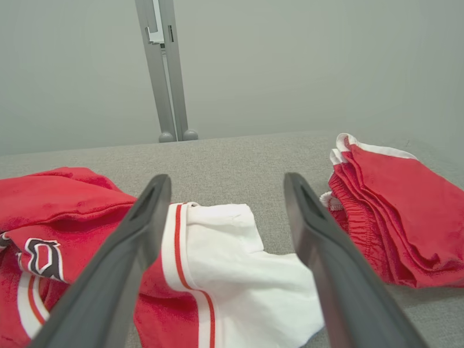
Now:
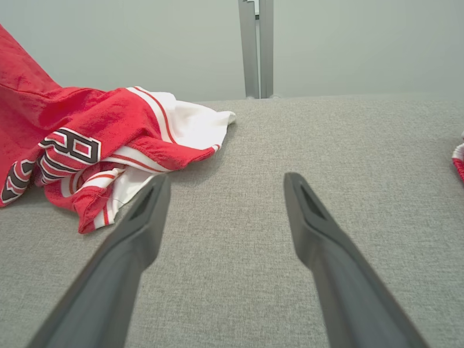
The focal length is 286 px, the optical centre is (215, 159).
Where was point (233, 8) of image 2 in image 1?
[139, 49]
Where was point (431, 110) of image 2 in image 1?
[311, 152]
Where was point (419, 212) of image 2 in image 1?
hidden
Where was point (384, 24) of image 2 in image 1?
[280, 65]
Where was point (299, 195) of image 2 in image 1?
on the gripper
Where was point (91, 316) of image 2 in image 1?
on the gripper
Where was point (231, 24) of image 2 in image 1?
[139, 64]
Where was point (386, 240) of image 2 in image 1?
hidden
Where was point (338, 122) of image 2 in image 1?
[229, 170]
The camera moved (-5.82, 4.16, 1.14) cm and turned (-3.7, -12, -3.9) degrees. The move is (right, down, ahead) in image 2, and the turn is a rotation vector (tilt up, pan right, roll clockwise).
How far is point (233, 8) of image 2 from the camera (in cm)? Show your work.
Match in image 1: (139, 49)
Lens distortion: small
Corrected for the turn = (139, 49) rotated by (3.7, 12, 3.9) degrees = (208, 28)
Shift in x = 208 − 233 = -25 px
Pixels from centre = 208 − 215 = -7 px
Depth = (focal length × move right − pixels from centre × move ahead) / shift = (286 × (-5.82) − (-7) × 1.14) / (-25) = (-1664.52 − (-7.98)) / (-25) = -1656.54 / (-25) = 66.3 cm
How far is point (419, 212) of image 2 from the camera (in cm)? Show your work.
Match in image 1: hidden, so can't triangulate
Estimated depth ≈ 23.5 cm
